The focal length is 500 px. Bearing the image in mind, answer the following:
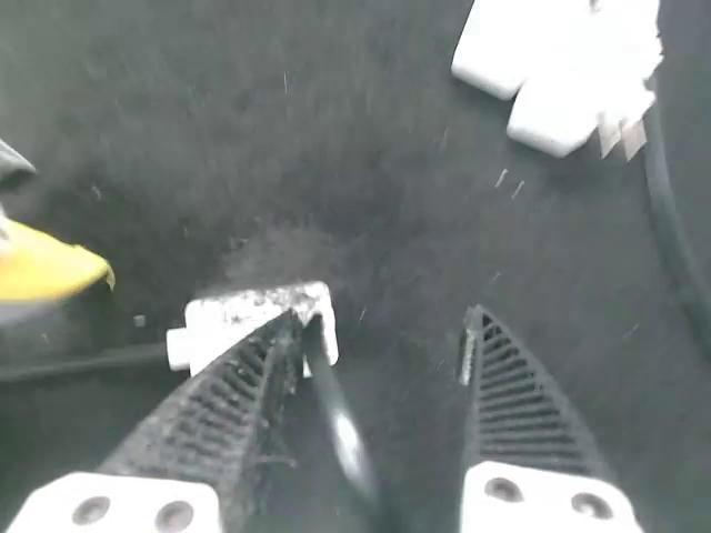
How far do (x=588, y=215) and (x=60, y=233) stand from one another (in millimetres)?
205

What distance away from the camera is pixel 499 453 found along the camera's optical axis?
3.37 inches

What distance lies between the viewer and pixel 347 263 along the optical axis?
0.639 ft

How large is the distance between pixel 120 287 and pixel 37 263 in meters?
0.04

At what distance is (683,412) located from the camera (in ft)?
0.66

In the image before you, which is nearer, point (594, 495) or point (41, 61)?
point (594, 495)

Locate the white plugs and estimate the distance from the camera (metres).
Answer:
(507, 51), 0.193 metres

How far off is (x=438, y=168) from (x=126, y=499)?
16.3cm

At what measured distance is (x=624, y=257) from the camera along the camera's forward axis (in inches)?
8.19

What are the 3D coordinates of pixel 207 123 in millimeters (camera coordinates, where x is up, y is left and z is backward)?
(52, 54, -194)

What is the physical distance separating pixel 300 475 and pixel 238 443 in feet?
0.34

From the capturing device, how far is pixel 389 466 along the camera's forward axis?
18.7 centimetres

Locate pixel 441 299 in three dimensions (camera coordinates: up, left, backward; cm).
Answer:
(-1.6, -3.6, -19.7)

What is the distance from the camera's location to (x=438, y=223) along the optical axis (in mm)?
201

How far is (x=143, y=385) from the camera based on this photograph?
182mm

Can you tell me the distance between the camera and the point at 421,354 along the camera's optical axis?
0.19m

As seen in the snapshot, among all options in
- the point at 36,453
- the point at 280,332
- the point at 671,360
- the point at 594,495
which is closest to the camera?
the point at 594,495

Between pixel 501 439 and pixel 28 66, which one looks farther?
pixel 28 66
